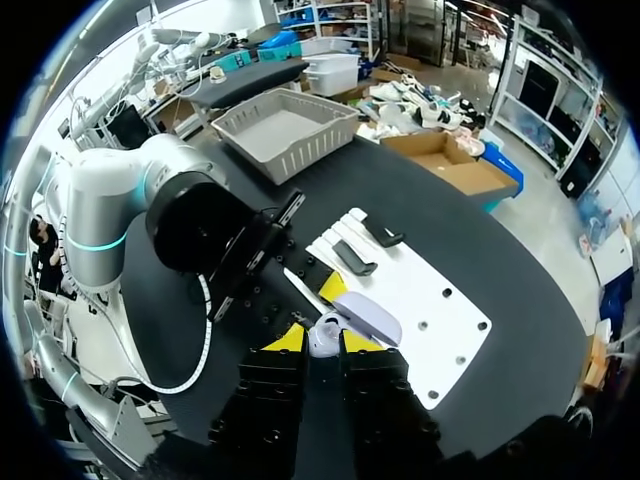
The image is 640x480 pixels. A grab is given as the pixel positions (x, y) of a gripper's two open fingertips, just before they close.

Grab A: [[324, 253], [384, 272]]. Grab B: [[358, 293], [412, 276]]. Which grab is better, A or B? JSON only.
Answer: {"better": "A", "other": "slips"}

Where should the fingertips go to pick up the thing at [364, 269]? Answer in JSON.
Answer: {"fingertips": [[342, 274], [362, 254]]}

